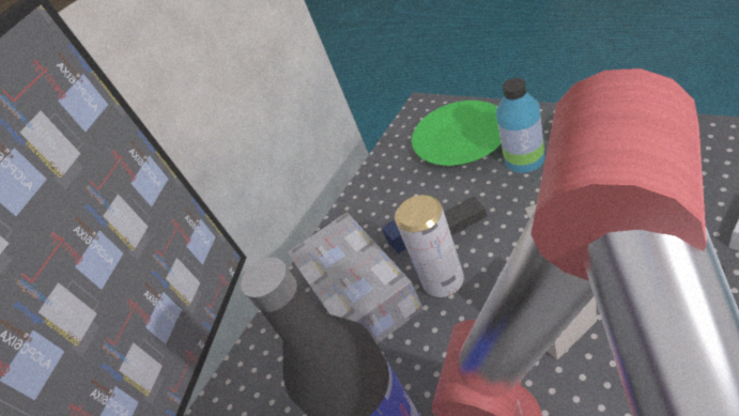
Can you tell how far the box at (356, 278) is from the camera? Tell me briefly.
Answer: Estimated at 629 mm.
camera to the plate at (458, 133) distance pls
Tell me briefly.
Answer: Depth: 839 mm.
Tell me which of the block at (464, 215) and the spot at (233, 233) sits nearer to the lens. Tell me briefly.
Answer: The block at (464, 215) is closer.
Find the distance between the bottle at (520, 127) and the camera. Tell me briefly.
Answer: Around 684 mm.
what depth is the spot at (494, 389) at
Tell me briefly.
Answer: Approximately 381 mm.
camera to the spot at (416, 262) distance pls
Tell me briefly.
Answer: Roughly 602 mm from the viewpoint.
